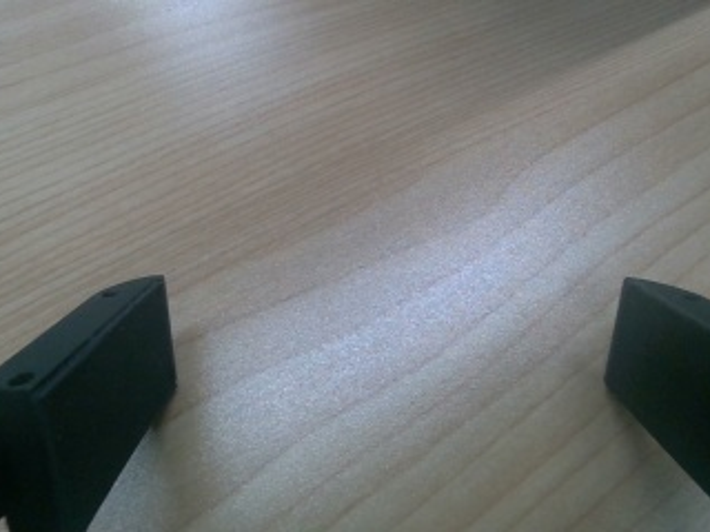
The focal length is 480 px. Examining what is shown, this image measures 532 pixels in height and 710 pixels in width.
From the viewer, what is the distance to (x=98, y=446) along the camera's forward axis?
6.8cm

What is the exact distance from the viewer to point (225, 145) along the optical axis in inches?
5.30

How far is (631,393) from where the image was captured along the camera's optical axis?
8.9 centimetres

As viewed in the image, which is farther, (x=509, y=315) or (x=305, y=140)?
(x=305, y=140)

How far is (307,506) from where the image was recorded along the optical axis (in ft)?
0.318

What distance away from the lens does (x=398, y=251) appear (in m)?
0.122

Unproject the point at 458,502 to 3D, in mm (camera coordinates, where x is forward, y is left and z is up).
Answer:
(98, -21, -48)

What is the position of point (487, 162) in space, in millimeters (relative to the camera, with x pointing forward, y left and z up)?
(134, -37, 29)

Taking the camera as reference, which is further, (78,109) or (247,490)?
(78,109)

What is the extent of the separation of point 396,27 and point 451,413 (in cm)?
12.3

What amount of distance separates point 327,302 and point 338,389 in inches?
0.81

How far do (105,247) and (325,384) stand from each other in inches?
2.59

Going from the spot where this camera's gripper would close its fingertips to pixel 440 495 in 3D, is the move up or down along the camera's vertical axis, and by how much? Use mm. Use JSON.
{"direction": "down", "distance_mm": 39}

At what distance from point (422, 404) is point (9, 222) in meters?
0.114

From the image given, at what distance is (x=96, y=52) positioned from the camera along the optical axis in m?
0.150

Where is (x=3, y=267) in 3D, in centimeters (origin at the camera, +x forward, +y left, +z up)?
(11.7, 8.7, 0.0)

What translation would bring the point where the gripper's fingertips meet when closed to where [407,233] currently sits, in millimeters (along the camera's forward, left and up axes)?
(10, -5, 16)

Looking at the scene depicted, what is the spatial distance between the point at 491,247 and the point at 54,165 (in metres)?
0.120

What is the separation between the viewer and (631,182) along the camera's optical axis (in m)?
0.133

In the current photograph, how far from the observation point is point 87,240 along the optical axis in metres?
0.121

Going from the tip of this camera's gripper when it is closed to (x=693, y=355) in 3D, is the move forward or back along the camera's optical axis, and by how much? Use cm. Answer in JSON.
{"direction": "back", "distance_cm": 3.8}

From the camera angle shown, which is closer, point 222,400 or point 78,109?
point 222,400

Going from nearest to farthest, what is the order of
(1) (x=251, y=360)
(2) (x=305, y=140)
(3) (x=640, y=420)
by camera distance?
(3) (x=640, y=420)
(1) (x=251, y=360)
(2) (x=305, y=140)

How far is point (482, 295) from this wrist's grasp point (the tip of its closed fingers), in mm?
23

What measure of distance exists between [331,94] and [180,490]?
112 millimetres

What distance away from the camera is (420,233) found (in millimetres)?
124

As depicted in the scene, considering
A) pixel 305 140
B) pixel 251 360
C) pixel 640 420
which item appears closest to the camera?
pixel 640 420
